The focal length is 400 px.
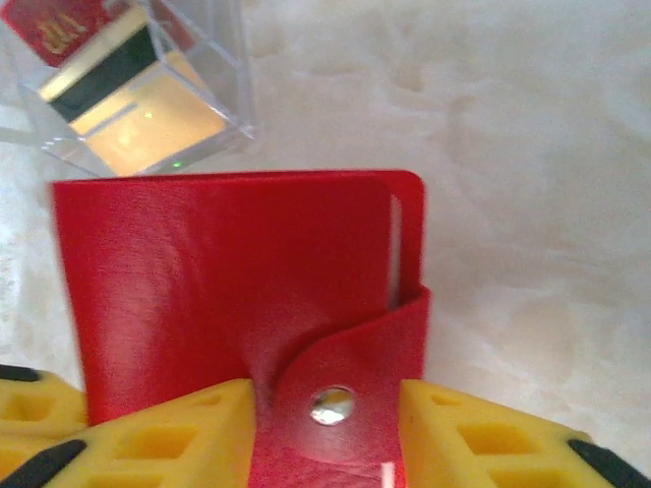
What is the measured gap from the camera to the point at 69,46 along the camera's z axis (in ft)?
0.621

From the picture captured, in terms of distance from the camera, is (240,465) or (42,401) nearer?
(240,465)

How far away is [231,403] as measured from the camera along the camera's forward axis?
0.077m

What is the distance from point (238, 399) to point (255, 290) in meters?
0.022

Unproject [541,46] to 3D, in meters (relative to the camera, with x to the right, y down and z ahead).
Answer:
(0.066, -0.062, 0.121)

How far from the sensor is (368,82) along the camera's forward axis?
0.152 metres

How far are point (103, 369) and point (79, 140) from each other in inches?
6.30

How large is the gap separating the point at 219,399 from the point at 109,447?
0.073ft

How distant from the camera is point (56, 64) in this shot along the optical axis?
0.198m

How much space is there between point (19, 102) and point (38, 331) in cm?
18.2

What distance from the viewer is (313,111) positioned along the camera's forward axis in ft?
0.543

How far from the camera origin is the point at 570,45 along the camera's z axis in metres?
0.117

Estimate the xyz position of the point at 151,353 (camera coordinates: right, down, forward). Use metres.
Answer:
(-0.039, 0.023, 0.088)

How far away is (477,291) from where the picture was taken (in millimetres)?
133

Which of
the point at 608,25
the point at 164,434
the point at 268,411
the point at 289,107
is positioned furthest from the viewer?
the point at 289,107

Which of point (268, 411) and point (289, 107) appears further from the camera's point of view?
point (289, 107)

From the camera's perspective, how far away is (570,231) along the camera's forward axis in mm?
118
